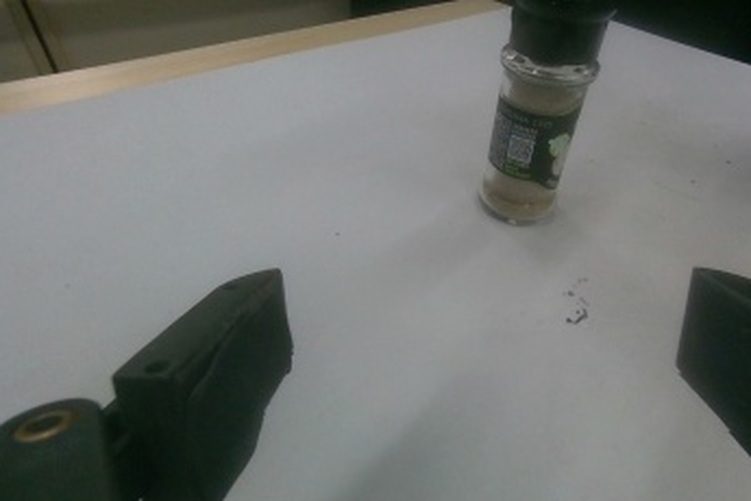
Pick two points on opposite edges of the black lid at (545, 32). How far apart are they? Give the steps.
Physical size ≈ 3.6 cm
Edges: (512, 32), (604, 32)
Size in the image = 604 - 512 = 92 px
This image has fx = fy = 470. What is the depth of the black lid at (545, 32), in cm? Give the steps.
Distance = focal length * physical size / size in the image = 470 * 3.6 / 92 = 18.4 cm
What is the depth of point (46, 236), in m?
0.203
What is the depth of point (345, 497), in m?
0.139
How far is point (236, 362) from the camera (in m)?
0.069
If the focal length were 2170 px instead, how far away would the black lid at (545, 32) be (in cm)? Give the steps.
Distance = focal length * physical size / size in the image = 2170 * 3.6 / 92 = 84.9 cm
